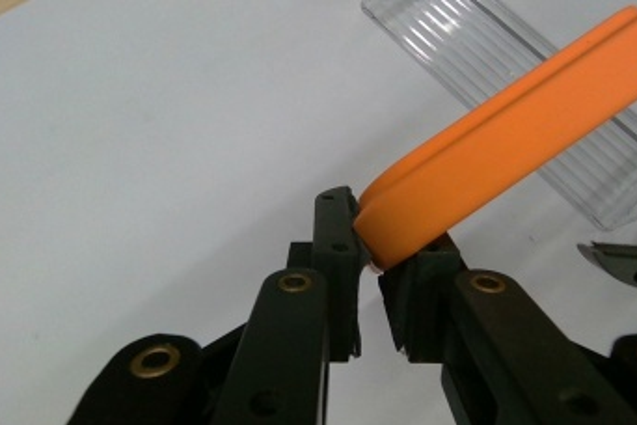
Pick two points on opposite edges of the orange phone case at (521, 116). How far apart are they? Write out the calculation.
Real span ≈ 1.8 cm
Endpoints: (503, 90), (551, 159)
Span in the image = sqrt((551 - 503)^2 + (159 - 90)^2) = 84 px
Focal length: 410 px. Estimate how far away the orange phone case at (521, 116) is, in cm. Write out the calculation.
Depth = focal length * real span / span in the image = 410 * 1.8 / 84 = 8.8 cm
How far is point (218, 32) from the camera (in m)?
0.307
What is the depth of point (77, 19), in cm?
30.4
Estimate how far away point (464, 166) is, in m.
0.087
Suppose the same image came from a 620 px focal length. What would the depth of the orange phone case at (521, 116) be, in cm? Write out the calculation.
Depth = focal length * real span / span in the image = 620 * 1.8 / 84 = 13.3 cm
